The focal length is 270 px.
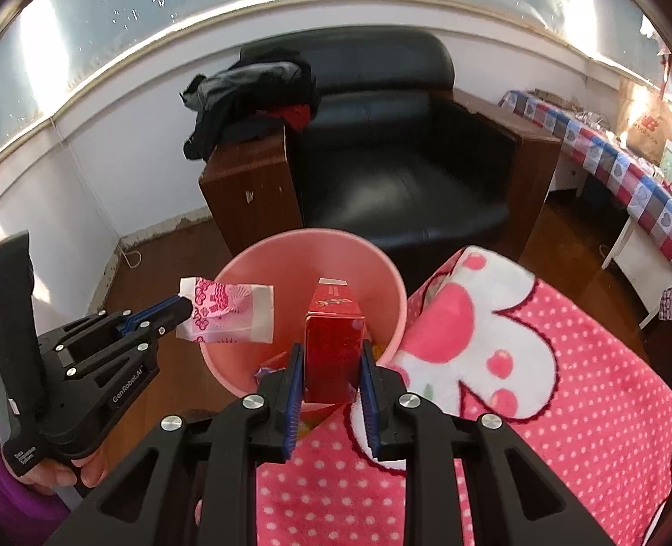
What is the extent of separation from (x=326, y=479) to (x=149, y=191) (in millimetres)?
1499

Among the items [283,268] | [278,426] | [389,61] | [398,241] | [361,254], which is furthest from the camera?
[389,61]

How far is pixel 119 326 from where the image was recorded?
0.145 m

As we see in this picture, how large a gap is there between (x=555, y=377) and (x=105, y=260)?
1780 mm

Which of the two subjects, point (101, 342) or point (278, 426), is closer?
point (278, 426)

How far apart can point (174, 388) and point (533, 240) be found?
1555mm

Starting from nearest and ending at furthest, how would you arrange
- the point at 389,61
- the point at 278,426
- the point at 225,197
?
the point at 278,426 → the point at 225,197 → the point at 389,61

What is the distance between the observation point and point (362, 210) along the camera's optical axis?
0.671 m

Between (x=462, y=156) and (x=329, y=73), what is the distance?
528 mm

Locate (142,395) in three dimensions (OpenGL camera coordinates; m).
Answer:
(-0.684, -0.432, -0.719)

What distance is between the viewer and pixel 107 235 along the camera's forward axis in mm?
1157

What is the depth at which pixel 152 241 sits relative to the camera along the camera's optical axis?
1320 millimetres

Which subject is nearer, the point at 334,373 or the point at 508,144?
the point at 334,373

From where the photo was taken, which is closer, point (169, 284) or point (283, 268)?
point (283, 268)

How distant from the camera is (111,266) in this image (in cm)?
115.4

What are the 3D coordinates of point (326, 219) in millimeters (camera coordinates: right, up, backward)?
(-23, 133, -671)

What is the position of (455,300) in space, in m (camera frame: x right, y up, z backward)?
(0.129, -0.030, -0.277)

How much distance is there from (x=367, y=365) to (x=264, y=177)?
18.23 inches

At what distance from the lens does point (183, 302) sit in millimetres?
185

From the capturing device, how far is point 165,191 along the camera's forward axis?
118.2 centimetres

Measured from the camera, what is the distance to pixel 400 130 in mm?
872

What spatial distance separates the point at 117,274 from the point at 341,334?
1.633m

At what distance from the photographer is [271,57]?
1.740 ft
